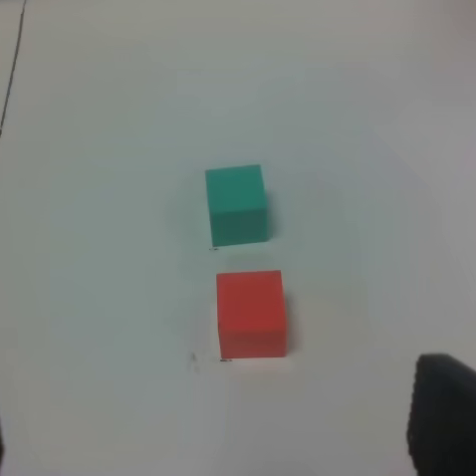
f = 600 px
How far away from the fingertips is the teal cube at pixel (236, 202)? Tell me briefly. Looks like 28.3 cm.
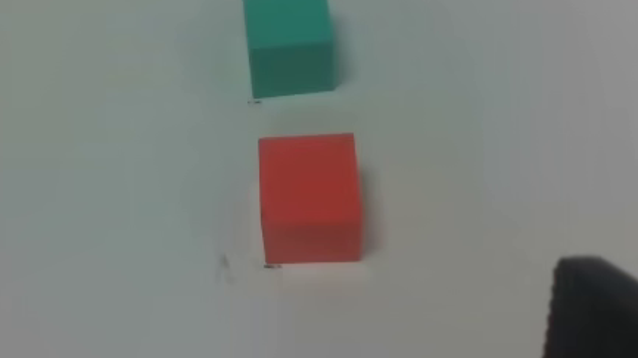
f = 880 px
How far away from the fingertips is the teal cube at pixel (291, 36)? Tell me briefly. Looks like 28.1 cm.
